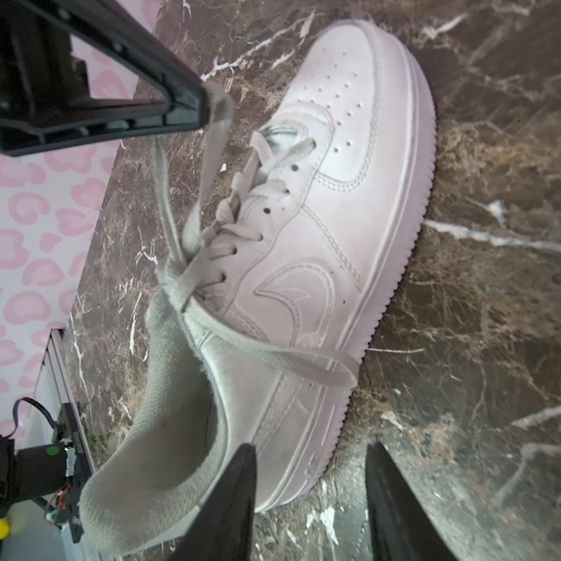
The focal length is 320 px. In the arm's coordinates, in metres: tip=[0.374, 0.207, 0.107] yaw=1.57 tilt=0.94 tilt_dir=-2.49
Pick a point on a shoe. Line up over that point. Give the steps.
Shoe: pixel (271, 298)
Where the gripper would land: (424, 416)
Offset right in the image ≈ -0.038 m
Offset up in the image ≈ 0.054 m
Image right, in the arm's axes = (cos(yaw), sin(yaw)) = (cos(1.57), sin(1.57)) = (0.001, 1.000)
Image up, in the arm's axes = (-sin(yaw), cos(yaw)) = (-1.000, 0.001)
Move = offset right × image right + offset up × image up = -0.038 × (0.001, 1.000) + 0.054 × (-1.000, 0.001) = (-0.054, -0.038) m
New position = tip + move = (0.374, 0.207) + (-0.054, -0.038) = (0.320, 0.169) m
Distance to move = √((-0.054)² + (-0.038)²) = 0.066 m
Lined up already (within 0.02 m)? 0.066 ≥ 0.02, so no
